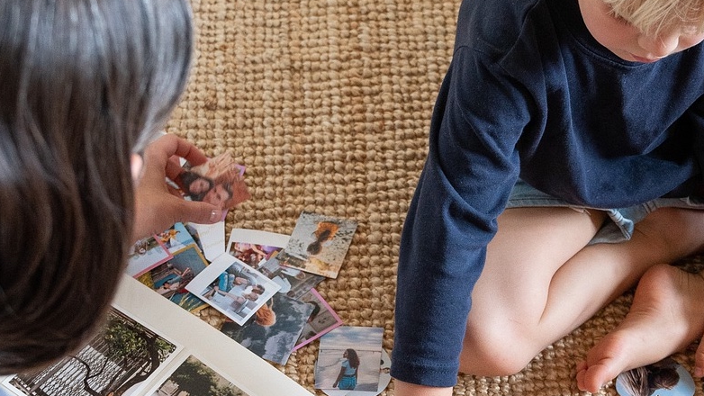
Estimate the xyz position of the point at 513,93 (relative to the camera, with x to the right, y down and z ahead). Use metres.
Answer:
(0.14, -0.09, 0.75)

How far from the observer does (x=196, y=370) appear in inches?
34.8

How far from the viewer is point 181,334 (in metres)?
0.91

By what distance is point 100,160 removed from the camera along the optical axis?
1.52ft

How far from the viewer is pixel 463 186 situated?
786mm

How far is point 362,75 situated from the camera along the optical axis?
1121 millimetres

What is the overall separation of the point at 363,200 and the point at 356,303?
0.13 m

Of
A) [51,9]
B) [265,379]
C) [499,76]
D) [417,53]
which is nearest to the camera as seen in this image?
[51,9]

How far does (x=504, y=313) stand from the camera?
88 cm

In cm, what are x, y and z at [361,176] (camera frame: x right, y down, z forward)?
(1, -2, 105)

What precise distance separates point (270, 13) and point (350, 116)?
0.19 meters

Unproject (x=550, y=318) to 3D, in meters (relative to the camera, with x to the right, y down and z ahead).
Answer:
(0.20, 0.12, 0.90)

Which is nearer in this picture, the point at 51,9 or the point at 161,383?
the point at 51,9

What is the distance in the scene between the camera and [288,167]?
106cm

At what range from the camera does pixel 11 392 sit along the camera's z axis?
85cm

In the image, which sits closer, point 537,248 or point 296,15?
point 537,248

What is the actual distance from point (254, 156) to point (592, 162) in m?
0.41

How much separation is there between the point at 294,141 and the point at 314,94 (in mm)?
71

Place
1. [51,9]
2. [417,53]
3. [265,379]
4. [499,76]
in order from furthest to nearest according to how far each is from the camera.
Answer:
[417,53] > [265,379] > [499,76] > [51,9]

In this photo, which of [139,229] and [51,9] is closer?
[51,9]

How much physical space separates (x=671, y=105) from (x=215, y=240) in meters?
0.50

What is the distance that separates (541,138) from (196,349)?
0.40m

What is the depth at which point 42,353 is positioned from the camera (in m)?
0.54
